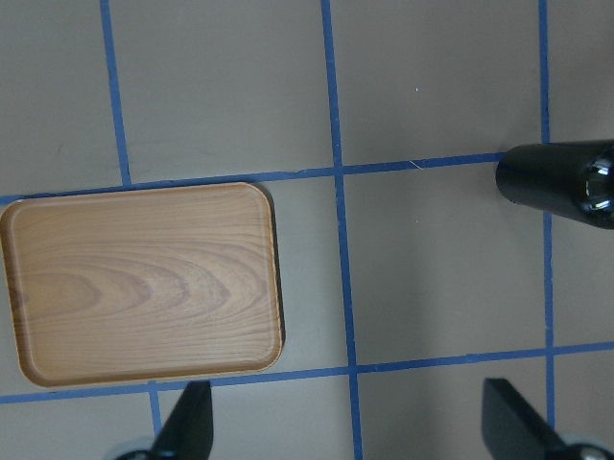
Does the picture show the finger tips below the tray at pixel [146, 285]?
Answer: Yes.
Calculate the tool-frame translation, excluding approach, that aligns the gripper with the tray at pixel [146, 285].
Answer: 207mm to the left, 46mm down.
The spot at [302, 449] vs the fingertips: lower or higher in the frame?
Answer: Lower.
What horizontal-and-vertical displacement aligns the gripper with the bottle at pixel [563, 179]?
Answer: 198mm to the right, 77mm up.
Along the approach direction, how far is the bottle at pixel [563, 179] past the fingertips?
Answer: Approx. 223mm.
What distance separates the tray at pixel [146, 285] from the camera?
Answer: Approx. 522mm.
